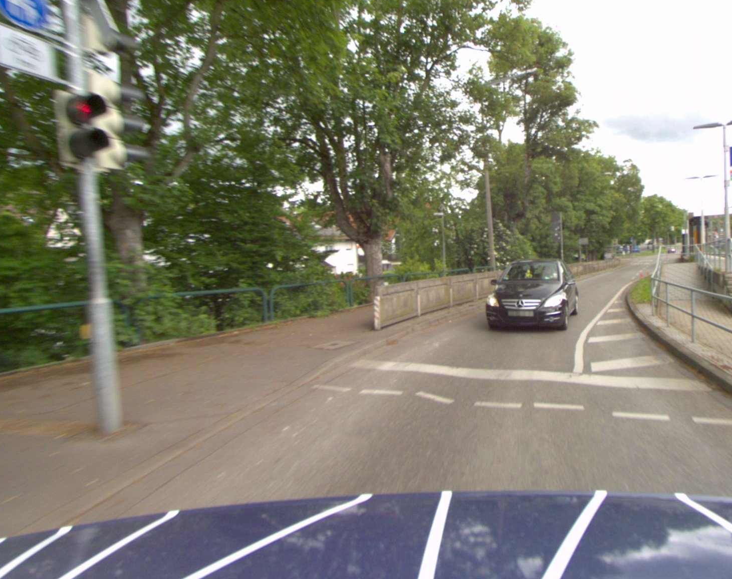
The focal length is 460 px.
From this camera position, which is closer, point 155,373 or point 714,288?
point 155,373

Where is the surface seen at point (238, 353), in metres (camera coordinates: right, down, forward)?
(-2.09, 1.07, 8.47)

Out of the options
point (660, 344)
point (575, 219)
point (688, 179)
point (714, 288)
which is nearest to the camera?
point (660, 344)

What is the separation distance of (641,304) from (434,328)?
271 inches

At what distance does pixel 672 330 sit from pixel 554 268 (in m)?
3.60

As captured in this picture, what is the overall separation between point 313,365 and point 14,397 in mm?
3486

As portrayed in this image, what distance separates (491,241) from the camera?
23.7m

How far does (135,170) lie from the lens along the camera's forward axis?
4604mm

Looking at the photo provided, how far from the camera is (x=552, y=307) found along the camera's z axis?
9750 mm

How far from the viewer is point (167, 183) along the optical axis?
8530mm

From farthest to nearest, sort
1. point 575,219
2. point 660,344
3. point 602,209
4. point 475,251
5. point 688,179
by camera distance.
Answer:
point 602,209 > point 575,219 > point 475,251 > point 688,179 > point 660,344

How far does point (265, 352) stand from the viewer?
8.54 meters

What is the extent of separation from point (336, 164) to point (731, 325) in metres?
13.1

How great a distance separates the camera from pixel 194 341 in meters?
9.30

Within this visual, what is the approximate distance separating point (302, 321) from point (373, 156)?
580 centimetres

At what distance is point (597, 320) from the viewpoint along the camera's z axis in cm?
1107

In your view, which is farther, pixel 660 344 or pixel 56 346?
pixel 56 346

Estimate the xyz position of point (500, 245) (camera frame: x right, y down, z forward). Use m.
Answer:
(8.33, -2.70, 26.78)

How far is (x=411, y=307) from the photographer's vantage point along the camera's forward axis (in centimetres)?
1105

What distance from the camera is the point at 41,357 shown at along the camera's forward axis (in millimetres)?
8697

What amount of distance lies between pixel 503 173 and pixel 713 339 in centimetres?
1924

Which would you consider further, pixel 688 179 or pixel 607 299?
pixel 688 179

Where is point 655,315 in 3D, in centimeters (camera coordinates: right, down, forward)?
(690, 63, 985)
